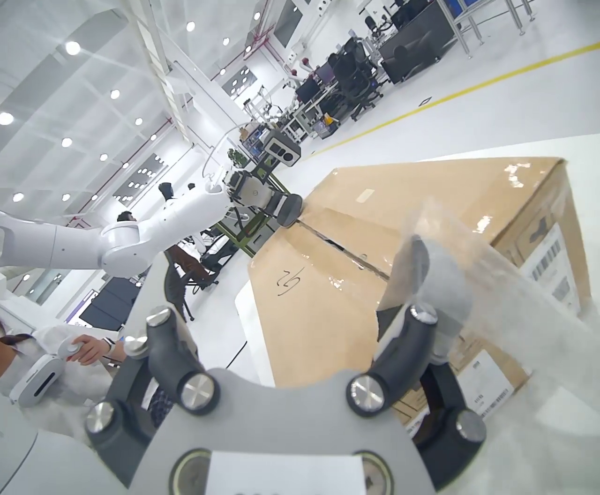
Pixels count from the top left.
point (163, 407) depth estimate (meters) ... 0.71
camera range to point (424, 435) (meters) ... 0.06
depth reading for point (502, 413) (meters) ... 0.17
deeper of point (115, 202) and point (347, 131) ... point (115, 202)
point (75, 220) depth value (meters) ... 5.21
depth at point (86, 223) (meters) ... 5.27
